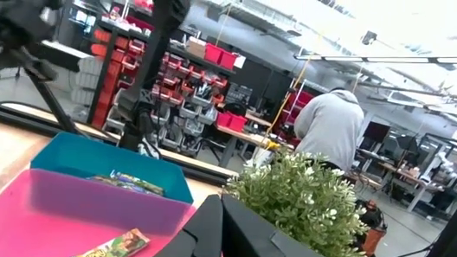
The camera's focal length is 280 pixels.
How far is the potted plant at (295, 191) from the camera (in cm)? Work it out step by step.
True span ≈ 13.7 cm
Edges: (253, 165), (362, 232)
Apparent span = √((362 - 253)² + (232 - 165)²) = 128 px
Distance from the camera = focal length × true span / apparent span = 280 × 13.7 / 128 = 30.0 cm
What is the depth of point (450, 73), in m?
4.029
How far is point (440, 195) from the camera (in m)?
3.942
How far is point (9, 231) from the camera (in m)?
0.349
